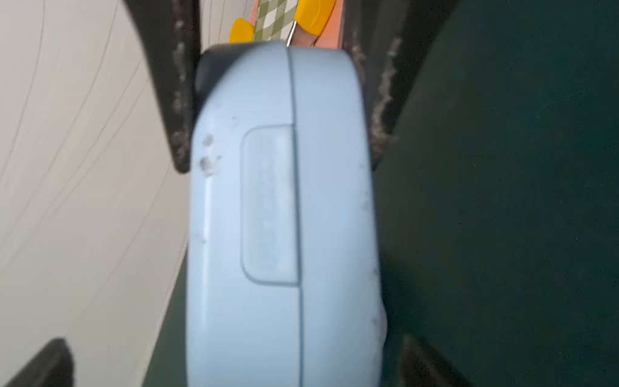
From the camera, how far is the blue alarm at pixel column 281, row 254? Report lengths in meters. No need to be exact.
0.09
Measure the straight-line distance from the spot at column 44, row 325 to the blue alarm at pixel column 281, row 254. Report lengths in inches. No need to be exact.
21
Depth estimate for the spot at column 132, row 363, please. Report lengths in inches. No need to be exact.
22
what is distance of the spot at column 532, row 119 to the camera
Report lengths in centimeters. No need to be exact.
26
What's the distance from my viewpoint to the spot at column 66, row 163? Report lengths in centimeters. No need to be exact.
49
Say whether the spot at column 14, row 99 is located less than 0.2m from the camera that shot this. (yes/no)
No
